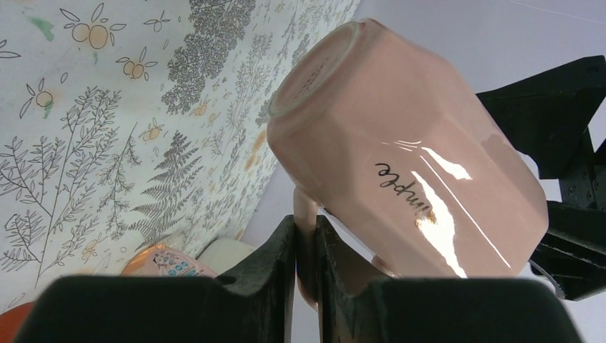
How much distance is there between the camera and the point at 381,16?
60.4 centimetres

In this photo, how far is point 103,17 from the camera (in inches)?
6.44

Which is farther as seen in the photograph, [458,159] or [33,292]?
[33,292]

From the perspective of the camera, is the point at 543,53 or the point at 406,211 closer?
the point at 406,211

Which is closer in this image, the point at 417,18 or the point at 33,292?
the point at 33,292

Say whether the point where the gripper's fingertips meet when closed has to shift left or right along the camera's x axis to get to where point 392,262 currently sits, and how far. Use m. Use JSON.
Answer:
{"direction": "right", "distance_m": 0.036}

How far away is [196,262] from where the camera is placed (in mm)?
362

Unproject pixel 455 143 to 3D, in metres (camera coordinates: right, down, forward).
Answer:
(0.051, -0.011, 0.105)

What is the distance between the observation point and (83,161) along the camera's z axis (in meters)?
0.20

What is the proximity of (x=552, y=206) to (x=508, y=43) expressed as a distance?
22.22 inches

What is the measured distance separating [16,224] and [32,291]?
0.235 feet

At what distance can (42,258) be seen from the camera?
0.697 ft

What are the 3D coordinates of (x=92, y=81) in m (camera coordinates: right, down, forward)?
(-0.124, -0.054, 0.177)

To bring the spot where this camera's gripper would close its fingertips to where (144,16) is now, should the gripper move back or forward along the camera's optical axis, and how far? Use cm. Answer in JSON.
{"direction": "forward", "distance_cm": 3.7}

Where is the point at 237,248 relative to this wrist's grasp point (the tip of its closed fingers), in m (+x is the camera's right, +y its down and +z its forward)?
(-0.121, 0.112, 0.402)

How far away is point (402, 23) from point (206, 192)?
48.9cm

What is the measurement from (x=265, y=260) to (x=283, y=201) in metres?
0.63

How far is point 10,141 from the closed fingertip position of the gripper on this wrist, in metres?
0.15

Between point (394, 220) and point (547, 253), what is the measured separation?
0.429ft

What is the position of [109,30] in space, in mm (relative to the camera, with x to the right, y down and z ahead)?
(-109, -81, 170)

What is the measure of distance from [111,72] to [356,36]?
159mm

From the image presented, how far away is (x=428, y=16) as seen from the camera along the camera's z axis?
1.927 ft

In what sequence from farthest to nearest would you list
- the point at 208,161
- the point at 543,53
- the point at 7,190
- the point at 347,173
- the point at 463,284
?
the point at 543,53
the point at 208,161
the point at 7,190
the point at 347,173
the point at 463,284

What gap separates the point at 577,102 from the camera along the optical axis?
164 millimetres

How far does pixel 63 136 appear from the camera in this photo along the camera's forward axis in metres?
0.18

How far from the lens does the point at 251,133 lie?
45.1 cm

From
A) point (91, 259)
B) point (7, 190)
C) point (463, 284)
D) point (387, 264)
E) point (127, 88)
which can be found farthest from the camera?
point (91, 259)
